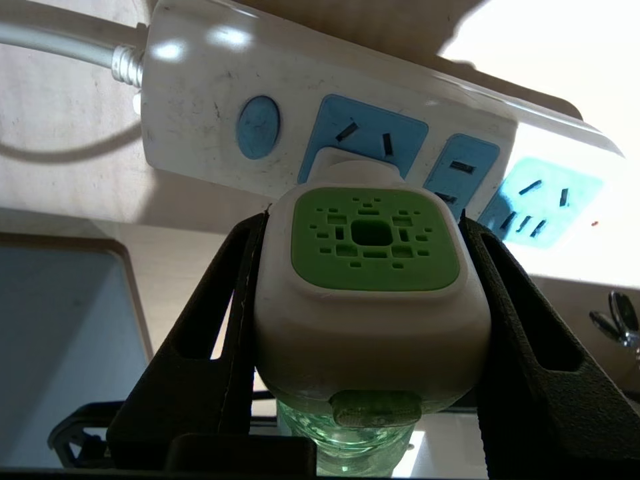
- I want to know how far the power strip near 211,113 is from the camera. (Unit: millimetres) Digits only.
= 136
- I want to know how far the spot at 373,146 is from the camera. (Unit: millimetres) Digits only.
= 140
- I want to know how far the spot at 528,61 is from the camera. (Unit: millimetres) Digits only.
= 171
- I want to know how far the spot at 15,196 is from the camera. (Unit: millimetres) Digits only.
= 201
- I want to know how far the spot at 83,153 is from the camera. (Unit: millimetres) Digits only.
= 189
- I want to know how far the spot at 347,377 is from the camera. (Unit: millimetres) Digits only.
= 80
